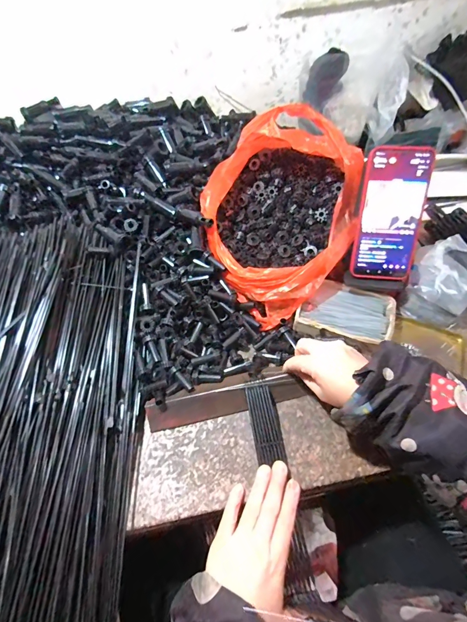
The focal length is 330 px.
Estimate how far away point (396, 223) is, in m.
0.421
